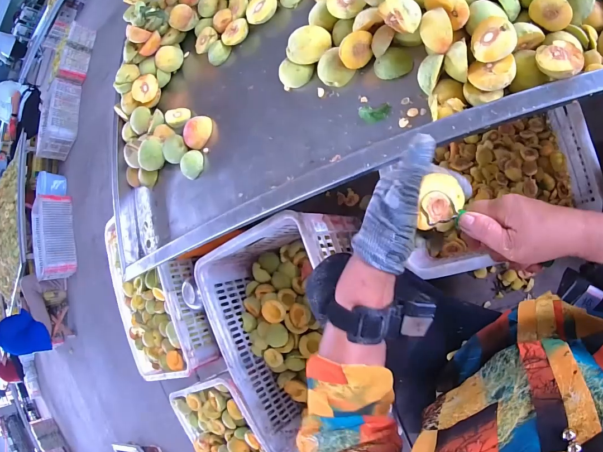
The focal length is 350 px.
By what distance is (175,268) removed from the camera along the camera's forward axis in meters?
0.97

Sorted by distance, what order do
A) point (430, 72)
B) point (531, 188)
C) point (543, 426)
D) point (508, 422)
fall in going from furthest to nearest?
point (531, 188)
point (430, 72)
point (508, 422)
point (543, 426)

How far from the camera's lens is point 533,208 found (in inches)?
9.25

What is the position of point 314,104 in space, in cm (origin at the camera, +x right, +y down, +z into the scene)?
(1.3, -18.2, 50.4)

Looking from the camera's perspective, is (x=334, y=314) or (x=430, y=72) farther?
(x=430, y=72)

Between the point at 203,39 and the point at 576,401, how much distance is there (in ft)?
2.66

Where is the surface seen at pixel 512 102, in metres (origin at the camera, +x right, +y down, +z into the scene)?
(0.220, -0.139, 0.304)

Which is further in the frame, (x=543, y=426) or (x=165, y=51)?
(x=165, y=51)

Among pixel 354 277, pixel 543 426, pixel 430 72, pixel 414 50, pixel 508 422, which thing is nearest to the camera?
pixel 543 426

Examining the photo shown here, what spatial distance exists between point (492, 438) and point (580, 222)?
0.19m

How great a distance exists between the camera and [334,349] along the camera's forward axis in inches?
12.55

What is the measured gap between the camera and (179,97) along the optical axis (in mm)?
723

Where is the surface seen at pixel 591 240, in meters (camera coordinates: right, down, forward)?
(0.223, 0.013, 0.198)

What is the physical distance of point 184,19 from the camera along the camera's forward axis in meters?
0.62

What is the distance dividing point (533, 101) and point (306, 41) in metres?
0.33

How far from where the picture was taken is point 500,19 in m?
0.28

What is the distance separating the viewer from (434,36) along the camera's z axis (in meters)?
0.33

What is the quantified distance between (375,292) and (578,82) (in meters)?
0.32

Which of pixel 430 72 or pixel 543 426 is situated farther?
pixel 430 72

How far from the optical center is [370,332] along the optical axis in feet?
0.99

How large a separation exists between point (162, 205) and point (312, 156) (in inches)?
15.74

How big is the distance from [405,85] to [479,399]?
396 millimetres

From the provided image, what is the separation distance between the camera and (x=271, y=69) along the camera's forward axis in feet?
1.86
